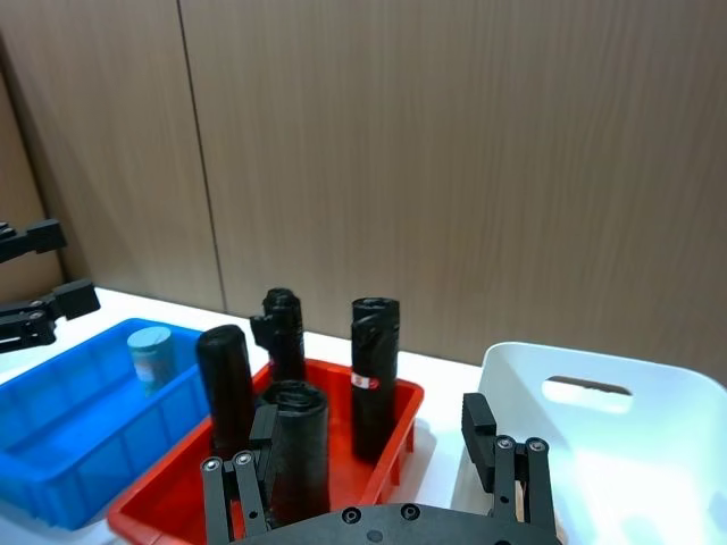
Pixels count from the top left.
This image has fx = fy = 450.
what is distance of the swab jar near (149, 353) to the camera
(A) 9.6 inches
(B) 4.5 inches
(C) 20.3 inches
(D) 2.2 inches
C
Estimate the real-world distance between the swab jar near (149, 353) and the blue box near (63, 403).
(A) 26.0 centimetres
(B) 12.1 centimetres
B
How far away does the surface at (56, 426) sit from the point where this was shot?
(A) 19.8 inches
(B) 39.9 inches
A
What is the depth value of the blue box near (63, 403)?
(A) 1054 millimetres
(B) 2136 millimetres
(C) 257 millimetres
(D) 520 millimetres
D
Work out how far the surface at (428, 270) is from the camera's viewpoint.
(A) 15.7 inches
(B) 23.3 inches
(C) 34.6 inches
B
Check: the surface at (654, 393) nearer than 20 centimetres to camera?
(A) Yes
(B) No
B
